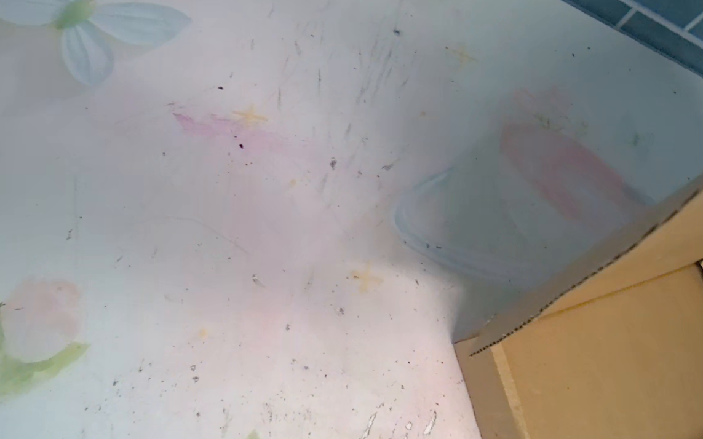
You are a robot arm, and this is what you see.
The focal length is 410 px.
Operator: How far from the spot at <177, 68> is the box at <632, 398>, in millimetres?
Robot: Roughly 426 millimetres in a straight line.
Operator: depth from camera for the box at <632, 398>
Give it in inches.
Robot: Roughly 12.1 inches.
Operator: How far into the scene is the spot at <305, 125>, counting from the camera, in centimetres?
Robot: It's 33.4 centimetres away.
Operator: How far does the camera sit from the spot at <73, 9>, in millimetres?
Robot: Looks like 327 millimetres.
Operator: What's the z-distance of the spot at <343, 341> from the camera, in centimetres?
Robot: Looks like 27.7 centimetres.
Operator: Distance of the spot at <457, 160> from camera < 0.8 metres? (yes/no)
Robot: yes
